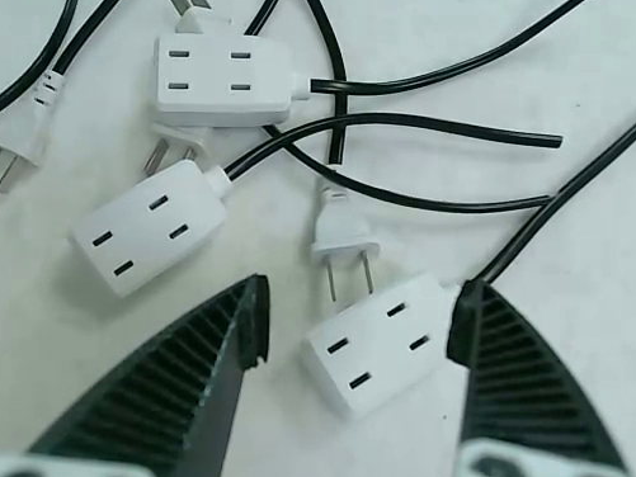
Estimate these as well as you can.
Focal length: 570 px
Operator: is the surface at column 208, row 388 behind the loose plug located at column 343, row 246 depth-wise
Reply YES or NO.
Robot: NO.
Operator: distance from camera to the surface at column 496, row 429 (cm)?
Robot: Looks like 8.8 cm.
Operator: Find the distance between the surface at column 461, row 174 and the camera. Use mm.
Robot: I'd estimate 218 mm.
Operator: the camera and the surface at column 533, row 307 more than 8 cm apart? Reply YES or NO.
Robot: YES.
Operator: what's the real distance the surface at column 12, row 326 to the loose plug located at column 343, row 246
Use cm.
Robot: I'd say 12.4 cm.
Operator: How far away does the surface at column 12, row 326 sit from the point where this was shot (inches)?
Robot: Its depth is about 8.2 in.
